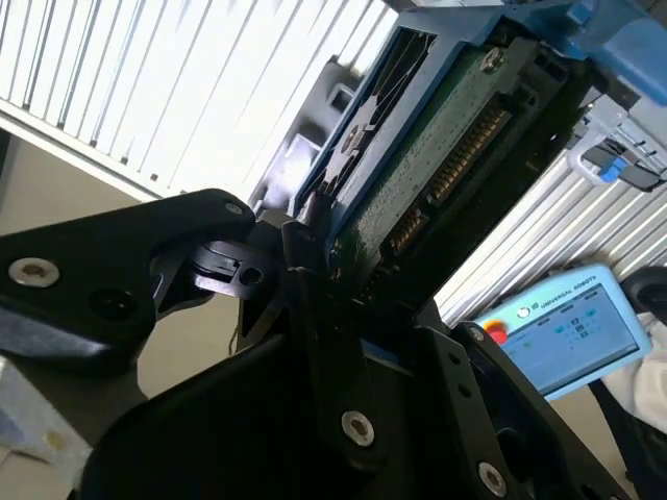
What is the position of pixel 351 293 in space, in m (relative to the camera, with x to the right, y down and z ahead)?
(0.005, 0.012, 0.109)

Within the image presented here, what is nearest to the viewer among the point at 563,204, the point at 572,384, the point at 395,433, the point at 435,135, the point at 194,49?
the point at 395,433

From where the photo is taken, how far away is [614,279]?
54.9 cm

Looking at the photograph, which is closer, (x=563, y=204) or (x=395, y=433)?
(x=395, y=433)

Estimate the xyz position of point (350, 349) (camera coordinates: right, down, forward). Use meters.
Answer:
(0.004, 0.021, 0.084)

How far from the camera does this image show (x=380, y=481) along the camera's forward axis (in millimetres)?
68

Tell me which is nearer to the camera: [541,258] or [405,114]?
[405,114]

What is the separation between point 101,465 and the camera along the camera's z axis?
0.172 feet

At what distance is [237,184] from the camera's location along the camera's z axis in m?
0.536

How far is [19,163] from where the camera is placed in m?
1.447

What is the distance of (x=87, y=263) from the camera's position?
73 millimetres

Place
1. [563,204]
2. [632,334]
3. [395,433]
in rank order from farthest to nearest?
[632,334]
[563,204]
[395,433]

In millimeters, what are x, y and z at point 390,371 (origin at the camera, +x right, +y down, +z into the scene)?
(14, 29, 97)

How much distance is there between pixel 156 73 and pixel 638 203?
0.614 meters

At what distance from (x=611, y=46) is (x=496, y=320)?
22.18 inches

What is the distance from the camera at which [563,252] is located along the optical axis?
56.2 centimetres

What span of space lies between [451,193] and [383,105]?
0.205ft

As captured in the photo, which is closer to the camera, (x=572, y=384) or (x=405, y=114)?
(x=405, y=114)

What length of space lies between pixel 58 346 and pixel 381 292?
7.0cm

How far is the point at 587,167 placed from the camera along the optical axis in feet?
1.188

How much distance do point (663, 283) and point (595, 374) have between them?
17.7cm

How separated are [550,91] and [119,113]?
52.9 centimetres

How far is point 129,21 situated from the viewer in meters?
0.444
